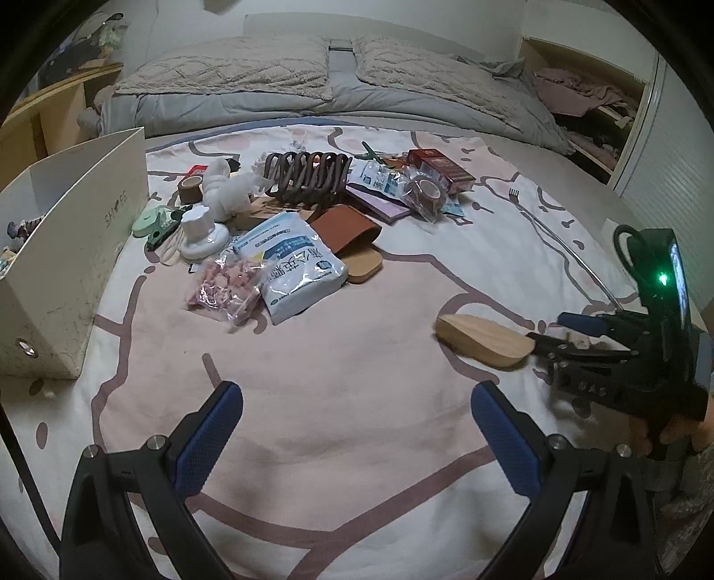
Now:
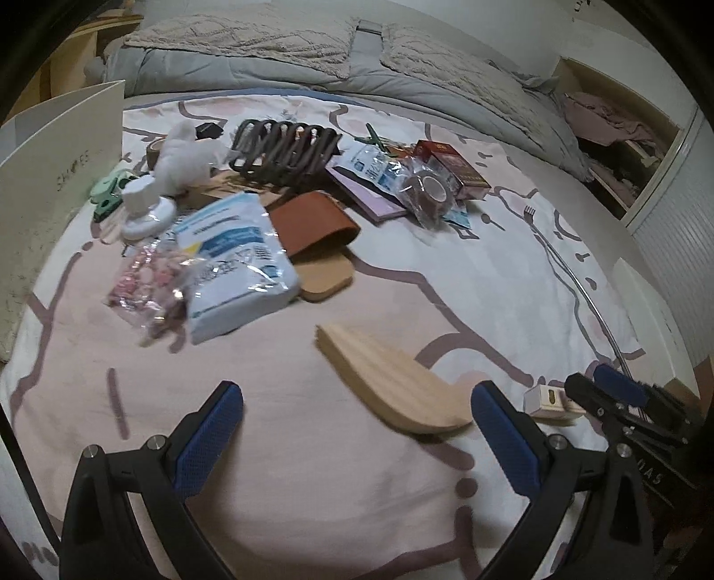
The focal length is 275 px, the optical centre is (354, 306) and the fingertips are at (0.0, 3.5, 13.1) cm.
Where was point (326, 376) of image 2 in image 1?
[380, 329]
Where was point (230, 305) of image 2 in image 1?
[298, 292]
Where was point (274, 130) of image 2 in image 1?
[296, 160]
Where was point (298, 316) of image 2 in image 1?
[350, 294]
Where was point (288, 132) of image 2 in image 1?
[308, 160]
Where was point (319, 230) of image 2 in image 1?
[351, 232]
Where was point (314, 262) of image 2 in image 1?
[352, 255]
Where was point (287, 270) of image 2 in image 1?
[336, 262]
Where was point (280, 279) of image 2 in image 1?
[332, 269]
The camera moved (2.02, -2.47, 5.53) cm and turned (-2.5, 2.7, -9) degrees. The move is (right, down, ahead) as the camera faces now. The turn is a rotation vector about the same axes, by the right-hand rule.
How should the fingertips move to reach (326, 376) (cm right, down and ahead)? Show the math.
In image 1: (380, 329)
Lens distortion: small
Without the rotation = (380, 329) rotated by (2.5, -2.7, 9) degrees = (364, 320)
Disparity in y = 320 - 376 = -56 px
Pixels from centre = 320 - 306 = 14 px
Depth = (focal length · move down - pixels from centre · move ahead) / disparity = (275 · (-2.47) - 14 · 5.53) / (-56) = (-679.25 - 77.42) / (-56) = -756.67 / (-56) = 13.5 cm
Right of the camera = (x - centre x) · depth / focal length = (326 - 354) · 13.5 / 275 = -1.4 cm
Down from the camera = (y - centre y) · depth / focal length = (376 - 306) · 13.5 / 275 = 3.4 cm
From the fingertips = (right, down, depth) - fingertips = (-1.4, 3.4, 13.5) - (0.0, 3.5, 13.1) = (-1.4, -0.1, 0.4) cm
Between the fingers? yes
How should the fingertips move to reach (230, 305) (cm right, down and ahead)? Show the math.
In image 1: (298, 292)
Lens distortion: too large to triangulate
Depth by eye ≈ 13.3 cm
Right of the camera ≈ -6.5 cm
Down from the camera ≈ 0.0 cm
From the fingertips = (right, down, depth) - fingertips = (-6.5, 0.0, 13.3) - (0.0, 3.5, 13.1) = (-6.5, -3.5, 0.2) cm
Between the fingers? no
